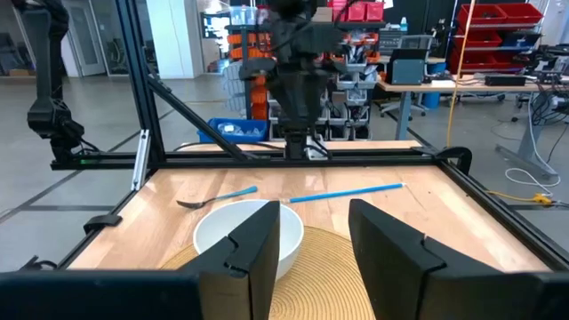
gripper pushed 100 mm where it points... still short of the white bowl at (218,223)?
yep

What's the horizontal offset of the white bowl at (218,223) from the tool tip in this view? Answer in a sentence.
The arm's lateral step to align the jaws with the white bowl at (218,223) is 4.6 in left.

